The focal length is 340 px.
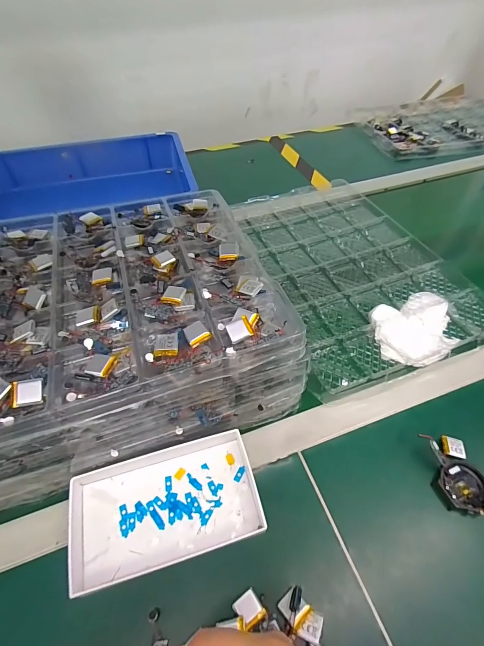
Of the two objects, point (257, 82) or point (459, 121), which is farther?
point (257, 82)

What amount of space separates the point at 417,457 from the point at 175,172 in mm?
736

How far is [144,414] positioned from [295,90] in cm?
202.5

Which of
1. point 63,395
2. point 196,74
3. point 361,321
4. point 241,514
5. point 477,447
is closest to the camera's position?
point 63,395

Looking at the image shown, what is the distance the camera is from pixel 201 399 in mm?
323

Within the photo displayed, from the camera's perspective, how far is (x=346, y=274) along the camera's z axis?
555 mm

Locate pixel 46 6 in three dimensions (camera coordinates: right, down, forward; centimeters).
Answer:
(-76.5, -123.7, 132.5)

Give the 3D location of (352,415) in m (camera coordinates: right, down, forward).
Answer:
(0.133, 0.111, 0.405)

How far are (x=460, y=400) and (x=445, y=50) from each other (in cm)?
232.5

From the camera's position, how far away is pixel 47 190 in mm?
804

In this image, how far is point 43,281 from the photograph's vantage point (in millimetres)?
378

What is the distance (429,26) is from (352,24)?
467mm

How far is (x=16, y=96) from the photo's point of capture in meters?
1.336

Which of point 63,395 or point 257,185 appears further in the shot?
point 257,185

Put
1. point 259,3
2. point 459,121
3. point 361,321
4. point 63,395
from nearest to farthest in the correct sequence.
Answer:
point 63,395 → point 361,321 → point 459,121 → point 259,3

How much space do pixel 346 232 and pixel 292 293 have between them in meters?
0.190

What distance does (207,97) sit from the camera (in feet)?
5.824

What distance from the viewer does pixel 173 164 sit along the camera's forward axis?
2.576 ft

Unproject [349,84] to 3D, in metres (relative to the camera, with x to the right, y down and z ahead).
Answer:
(0.589, -1.306, 1.857)

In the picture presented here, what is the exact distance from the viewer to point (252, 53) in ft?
5.392

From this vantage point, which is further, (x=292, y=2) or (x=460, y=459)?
(x=292, y=2)

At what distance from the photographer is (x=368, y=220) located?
0.637 meters

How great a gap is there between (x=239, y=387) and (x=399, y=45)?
7.580 feet
